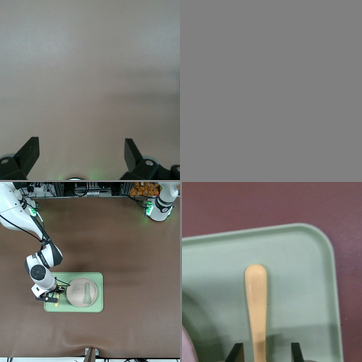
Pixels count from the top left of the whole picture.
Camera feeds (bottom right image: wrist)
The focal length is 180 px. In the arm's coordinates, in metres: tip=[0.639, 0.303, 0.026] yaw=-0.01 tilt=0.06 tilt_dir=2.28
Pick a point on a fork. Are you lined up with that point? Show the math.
Fork: pixel (257, 310)
Going straight down, the gripper lands at: (269, 342)
Offset right in the picture ≈ -0.010 m
Offset up in the picture ≈ 0.037 m
Picture right, in the arm's axes = (cos(yaw), sin(yaw)) = (cos(-0.01), sin(-0.01)) = (1.000, -0.010)
Picture up, in the arm's axes = (-sin(yaw), cos(yaw)) = (0.010, 1.000)
Move = offset right × picture right + offset up × picture up = -0.010 × (1.000, -0.010) + 0.037 × (0.010, 1.000) = (-0.010, 0.037) m
New position = tip + move = (0.639, 0.303) + (-0.010, 0.037) = (0.629, 0.340) m
Distance to move = √((-0.010)² + 0.037²) = 0.038 m
Lined up (within 0.02 m)? 0.038 ≥ 0.02, so no
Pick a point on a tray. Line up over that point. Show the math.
Tray: pixel (300, 282)
Going straight down, the gripper lands at: (269, 342)
Offset right in the picture ≈ 0.033 m
Offset up in the picture ≈ 0.062 m
Picture right, in the arm's axes = (cos(yaw), sin(yaw)) = (cos(-0.01), sin(-0.01)) = (1.000, -0.010)
Picture up, in the arm's axes = (-sin(yaw), cos(yaw)) = (0.010, 1.000)
Move = offset right × picture right + offset up × picture up = 0.033 × (1.000, -0.010) + 0.062 × (0.010, 1.000) = (0.034, 0.062) m
New position = tip + move = (0.639, 0.303) + (0.034, 0.062) = (0.673, 0.365) m
Distance to move = √(0.034² + 0.062²) = 0.071 m
Already lined up (within 0.02 m)? 0.071 ≥ 0.02, so no
